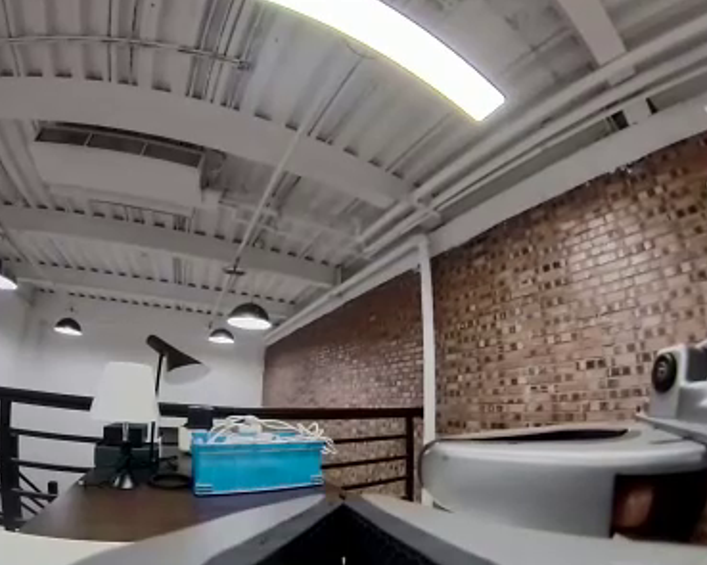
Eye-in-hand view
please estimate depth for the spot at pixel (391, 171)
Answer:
244.1 centimetres
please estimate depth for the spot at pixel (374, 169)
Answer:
233.9 centimetres
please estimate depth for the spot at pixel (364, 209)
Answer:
288.2 centimetres
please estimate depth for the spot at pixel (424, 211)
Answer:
230.6 centimetres
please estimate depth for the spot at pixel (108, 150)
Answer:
158.8 centimetres
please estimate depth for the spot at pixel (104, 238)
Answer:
252.3 centimetres
